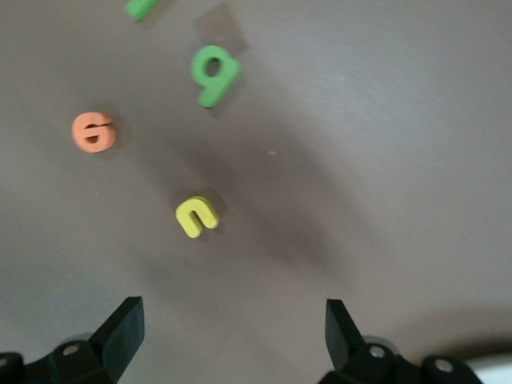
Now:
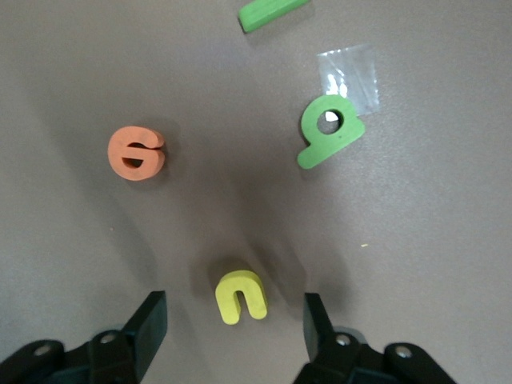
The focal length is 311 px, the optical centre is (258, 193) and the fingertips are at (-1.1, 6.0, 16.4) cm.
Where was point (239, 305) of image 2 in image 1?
[197, 221]
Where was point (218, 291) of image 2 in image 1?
[178, 214]
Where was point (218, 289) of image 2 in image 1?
[177, 213]
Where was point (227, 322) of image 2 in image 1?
[191, 236]
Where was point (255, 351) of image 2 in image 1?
[221, 254]
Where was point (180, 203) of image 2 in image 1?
[135, 160]
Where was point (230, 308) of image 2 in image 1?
[190, 225]
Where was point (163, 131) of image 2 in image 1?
[108, 111]
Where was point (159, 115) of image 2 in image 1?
[101, 100]
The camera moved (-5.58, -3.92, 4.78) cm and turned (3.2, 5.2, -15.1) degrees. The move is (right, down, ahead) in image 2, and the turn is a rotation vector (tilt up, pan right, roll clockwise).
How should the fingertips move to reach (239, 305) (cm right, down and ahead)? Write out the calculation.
In image 1: (197, 221)
Lens distortion: small
Corrected for the turn = (197, 221) rotated by (-3.2, -5.2, 15.1) degrees = (159, 218)
Shift in y = 218 − 305 = -87 px
Pixels from centre = 218 − 193 = 25 px
Depth = (focal length × move down − pixels from centre × move ahead) ÷ shift = (311 × (-3.92) − 25 × 4.78) ÷ (-87) = (-1219.12 − 119.5) ÷ (-87) = -1338.62 ÷ (-87) = 15.4 cm
Right of the camera = (x − centre x) × depth ÷ focal length = (239 − 258) × 15.4 ÷ 311 = -0.9 cm
Down from the camera = (y − centre y) × depth ÷ focal length = (305 − 193) × 15.4 ÷ 311 = 5.5 cm
From the fingertips = (right, down, depth) − fingertips = (-0.9, 5.5, 15.4) − (-1.1, 6.0, 16.4) = (0.2, -0.5, -1.0) cm
Between the fingers? yes
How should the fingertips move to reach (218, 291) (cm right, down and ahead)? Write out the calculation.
In image 1: (178, 214)
Lens distortion: small
Corrected for the turn = (178, 214) rotated by (-3.2, -5.2, 15.1) degrees = (142, 206)
Shift in y = 206 − 291 = -85 px
Pixels from centre = 206 − 193 = 13 px
Depth = (focal length × move down − pixels from centre × move ahead) ÷ shift = (311 × (-3.92) − 13 × 4.78) ÷ (-85) = (-1219.12 − 62.14) ÷ (-85) = -1281.26 ÷ (-85) = 15.1 cm
Right of the camera = (x − centre x) × depth ÷ focal length = (218 − 258) × 15.1 ÷ 311 = -1.9 cm
Down from the camera = (y − centre y) × depth ÷ focal length = (291 − 193) × 15.1 ÷ 311 = 4.8 cm
From the fingertips = (right, down, depth) − fingertips = (-1.9, 4.8, 15.1) − (-1.1, 6.0, 16.4) = (-0.8, -1.2, -1.3) cm
Between the fingers? maybe
